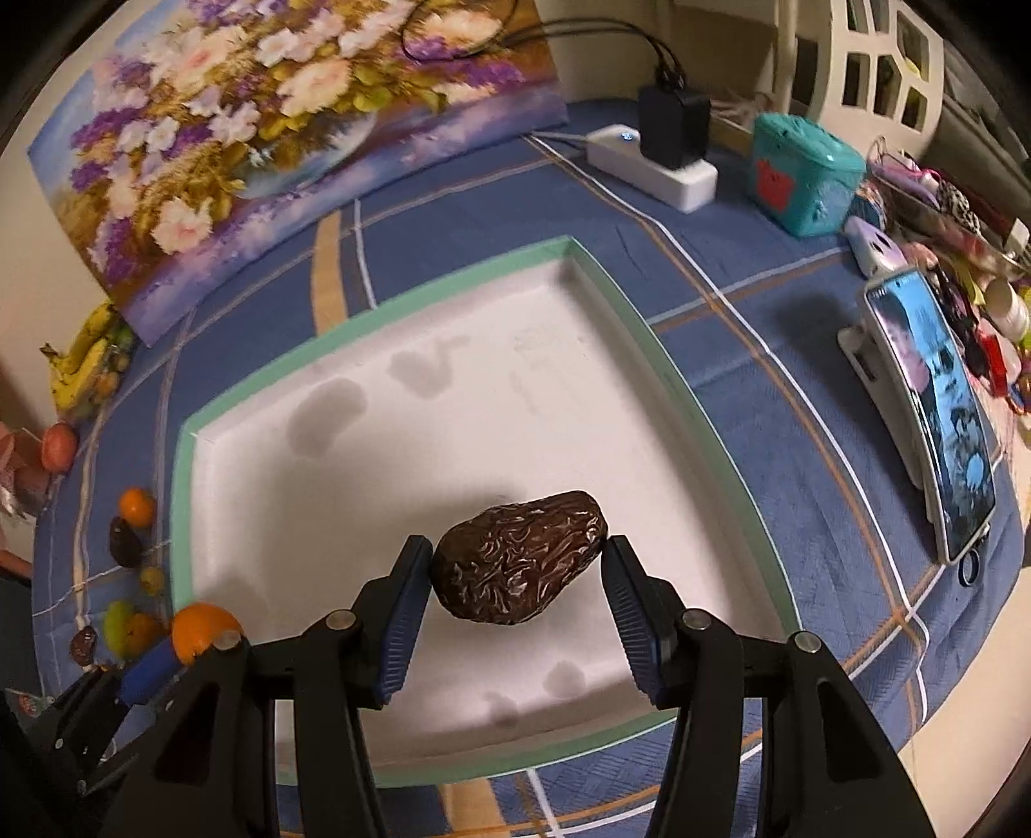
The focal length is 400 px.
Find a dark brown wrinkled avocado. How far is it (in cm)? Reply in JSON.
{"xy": [522, 565], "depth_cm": 10.5}
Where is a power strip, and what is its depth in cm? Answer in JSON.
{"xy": [651, 167], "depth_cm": 23.6}
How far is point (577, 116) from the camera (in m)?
0.35
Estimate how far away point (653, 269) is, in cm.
21.8
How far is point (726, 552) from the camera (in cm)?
14.8
